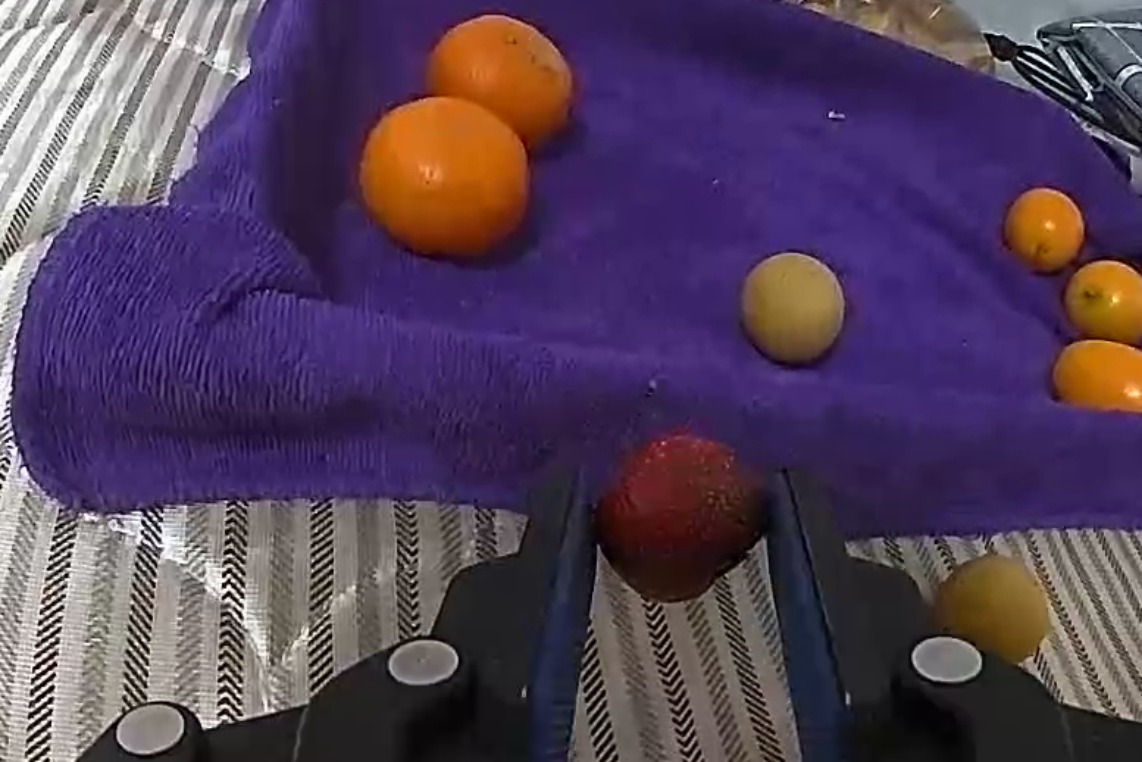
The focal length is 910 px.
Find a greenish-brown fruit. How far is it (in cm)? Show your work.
Pixel: (792, 308)
Edges: (741, 308), (845, 308)
Size in the image = 845 − 741 = 104 px
Actual size ≈ 2.6 cm
Depth = focal length × actual size / size in the image = 910 × 2.6 / 104 = 22.8 cm
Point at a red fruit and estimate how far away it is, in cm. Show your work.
Pixel: (679, 517)
Edges: (619, 573), (734, 457)
Size in the image = √((734 − 619)² + (573 − 457)²) = 163 px
Actual size ≈ 2.2 cm
Depth = focal length × actual size / size in the image = 910 × 2.2 / 163 = 12.3 cm
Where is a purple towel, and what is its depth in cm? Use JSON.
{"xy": [694, 180], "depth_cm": 27.9}
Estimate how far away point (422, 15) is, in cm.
27.6
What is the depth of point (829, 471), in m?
0.180
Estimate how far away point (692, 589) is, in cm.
11.5
